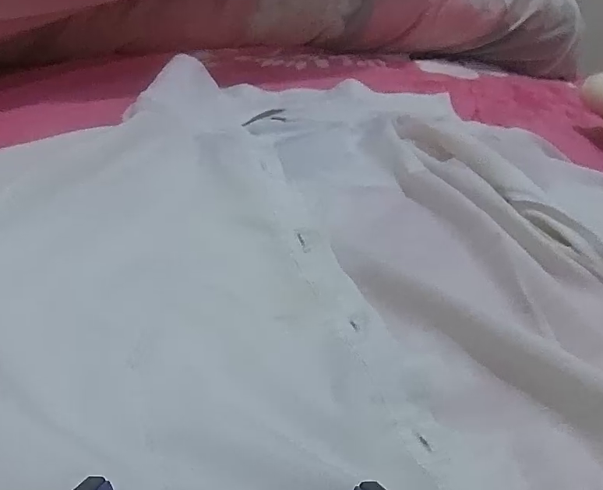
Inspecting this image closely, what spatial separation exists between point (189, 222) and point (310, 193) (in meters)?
0.073

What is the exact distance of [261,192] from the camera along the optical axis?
31.5 centimetres

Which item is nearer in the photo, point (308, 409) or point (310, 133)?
point (308, 409)

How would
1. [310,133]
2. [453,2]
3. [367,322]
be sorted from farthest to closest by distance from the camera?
[453,2], [310,133], [367,322]

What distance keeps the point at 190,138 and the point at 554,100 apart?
50.4cm

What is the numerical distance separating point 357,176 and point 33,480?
10.18 inches

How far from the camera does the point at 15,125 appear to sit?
0.403 m

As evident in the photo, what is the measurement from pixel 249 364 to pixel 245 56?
0.445 m

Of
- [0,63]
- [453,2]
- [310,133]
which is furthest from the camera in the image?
[453,2]

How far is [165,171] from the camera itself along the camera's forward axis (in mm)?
325

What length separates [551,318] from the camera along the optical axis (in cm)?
24.2

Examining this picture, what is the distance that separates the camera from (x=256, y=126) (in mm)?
395

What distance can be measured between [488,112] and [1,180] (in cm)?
45.4

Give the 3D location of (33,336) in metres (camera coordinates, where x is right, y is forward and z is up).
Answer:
(-0.103, 0.207, -0.033)

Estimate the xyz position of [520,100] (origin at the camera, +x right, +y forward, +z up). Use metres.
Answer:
(0.252, 0.628, 0.174)

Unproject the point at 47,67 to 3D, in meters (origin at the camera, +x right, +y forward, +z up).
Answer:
(-0.236, 0.510, 0.182)

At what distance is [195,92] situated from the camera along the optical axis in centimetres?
42.5

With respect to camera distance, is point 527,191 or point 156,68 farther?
point 156,68

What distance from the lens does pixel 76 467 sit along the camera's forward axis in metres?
0.160

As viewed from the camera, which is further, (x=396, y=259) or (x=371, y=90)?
(x=371, y=90)

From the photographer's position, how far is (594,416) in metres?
0.188

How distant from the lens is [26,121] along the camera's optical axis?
409mm

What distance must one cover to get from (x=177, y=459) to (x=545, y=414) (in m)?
0.135
